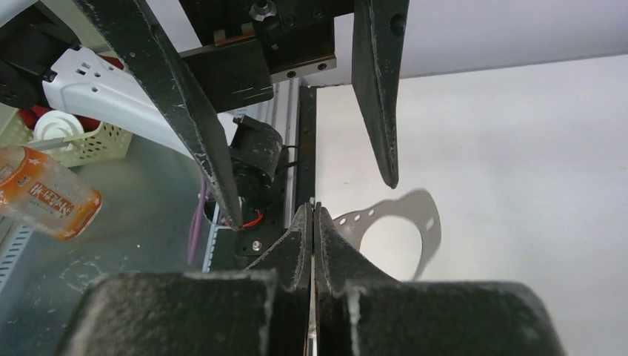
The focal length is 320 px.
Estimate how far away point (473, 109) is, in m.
0.557
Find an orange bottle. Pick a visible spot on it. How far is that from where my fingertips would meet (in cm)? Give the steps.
Where the fingertips would meet: pixel (313, 214), depth: about 14.9 cm
Orange bottle: pixel (49, 200), depth: about 46.4 cm
Forward = object depth - fingertip depth = 46.4 - 14.9 = 31.5 cm
Right of the fingertips: about -39.2 cm
Down from the fingertips: about 1.6 cm
Distance = sqrt(forward^2 + right^2 + down^2) = sqrt(31.5^2 + (-39.2)^2 + 1.6^2) = 50.3 cm
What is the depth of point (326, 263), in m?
0.083
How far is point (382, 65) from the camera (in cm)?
14.8
